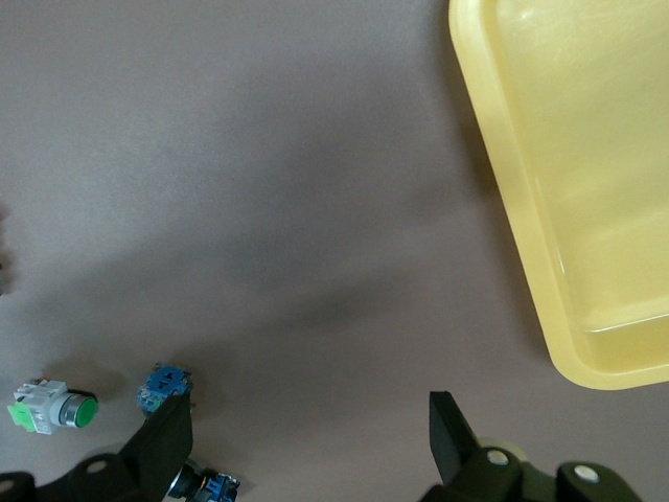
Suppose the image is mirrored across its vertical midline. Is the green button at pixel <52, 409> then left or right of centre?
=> right
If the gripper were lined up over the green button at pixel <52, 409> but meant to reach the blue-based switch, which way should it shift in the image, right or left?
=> right
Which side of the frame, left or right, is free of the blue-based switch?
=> right
